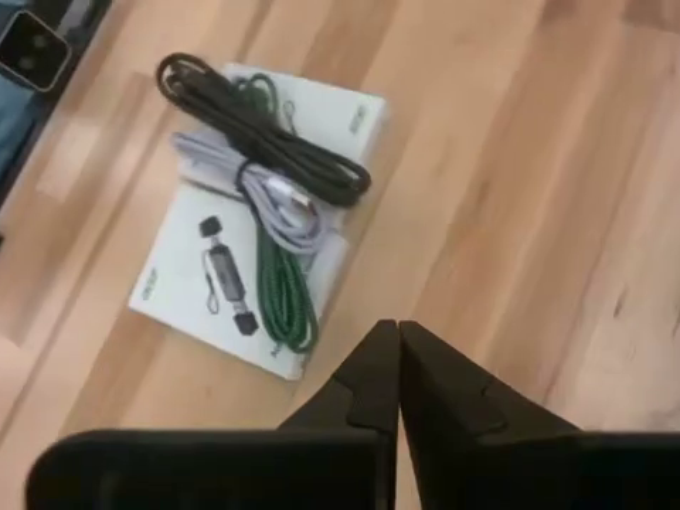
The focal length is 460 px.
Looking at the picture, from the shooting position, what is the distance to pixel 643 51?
252mm

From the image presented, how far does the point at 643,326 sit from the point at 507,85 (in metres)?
0.152

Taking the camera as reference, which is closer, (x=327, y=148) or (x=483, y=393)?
(x=483, y=393)

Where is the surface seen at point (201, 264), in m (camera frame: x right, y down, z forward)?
(-0.082, 0.006, 0.276)

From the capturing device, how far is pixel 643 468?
0.035 m

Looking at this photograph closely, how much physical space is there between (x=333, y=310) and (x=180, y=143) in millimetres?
128

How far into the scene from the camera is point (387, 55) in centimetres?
29.6

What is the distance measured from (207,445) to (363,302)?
0.745ft

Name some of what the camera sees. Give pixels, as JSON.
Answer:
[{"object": "black cable", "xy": [271, 126]}, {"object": "pale cord", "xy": [258, 180]}, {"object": "green cable", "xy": [259, 233]}]

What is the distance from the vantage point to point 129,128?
0.339 meters

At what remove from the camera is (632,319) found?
222mm

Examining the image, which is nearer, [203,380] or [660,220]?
[660,220]

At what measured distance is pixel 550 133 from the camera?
0.255 metres

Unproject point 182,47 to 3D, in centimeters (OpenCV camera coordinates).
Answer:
(-11.7, -15.4, 34.4)

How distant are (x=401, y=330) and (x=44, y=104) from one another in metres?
0.388

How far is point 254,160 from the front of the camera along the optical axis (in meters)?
0.257

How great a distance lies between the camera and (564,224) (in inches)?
9.52

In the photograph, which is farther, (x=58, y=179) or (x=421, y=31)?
(x=58, y=179)
